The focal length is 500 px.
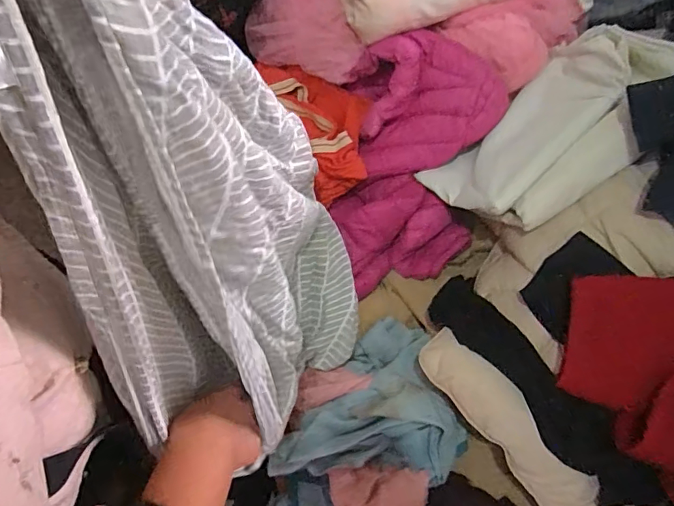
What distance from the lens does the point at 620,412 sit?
510 mm

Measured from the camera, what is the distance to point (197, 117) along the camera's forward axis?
277 mm

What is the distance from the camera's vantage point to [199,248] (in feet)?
1.064

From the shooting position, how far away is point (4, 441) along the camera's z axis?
0.237 m

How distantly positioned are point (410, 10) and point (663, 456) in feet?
1.986

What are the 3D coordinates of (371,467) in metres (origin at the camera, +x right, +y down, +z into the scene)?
(0.044, 0.275, 0.642)

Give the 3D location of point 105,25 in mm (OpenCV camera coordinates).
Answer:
(-96, -94, 206)

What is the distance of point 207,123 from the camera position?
286mm

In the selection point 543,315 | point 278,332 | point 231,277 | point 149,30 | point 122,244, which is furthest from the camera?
point 543,315

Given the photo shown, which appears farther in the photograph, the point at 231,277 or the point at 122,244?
the point at 231,277

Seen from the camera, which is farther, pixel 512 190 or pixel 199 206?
pixel 512 190

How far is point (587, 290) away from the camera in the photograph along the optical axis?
0.561 m

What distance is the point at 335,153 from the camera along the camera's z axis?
746 millimetres

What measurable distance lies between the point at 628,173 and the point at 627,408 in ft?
0.898

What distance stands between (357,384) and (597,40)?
55.4 cm

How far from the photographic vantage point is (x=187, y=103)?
267 mm

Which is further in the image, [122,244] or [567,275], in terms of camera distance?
[567,275]

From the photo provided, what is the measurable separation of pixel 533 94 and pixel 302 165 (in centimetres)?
37.3

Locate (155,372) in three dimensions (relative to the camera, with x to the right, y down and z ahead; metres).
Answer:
(-0.134, 0.088, 0.368)

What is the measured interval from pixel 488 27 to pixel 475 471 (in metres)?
0.600

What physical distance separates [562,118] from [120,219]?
1.859 ft

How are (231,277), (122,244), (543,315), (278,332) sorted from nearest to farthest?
(122,244), (231,277), (278,332), (543,315)

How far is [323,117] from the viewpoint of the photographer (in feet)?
2.640
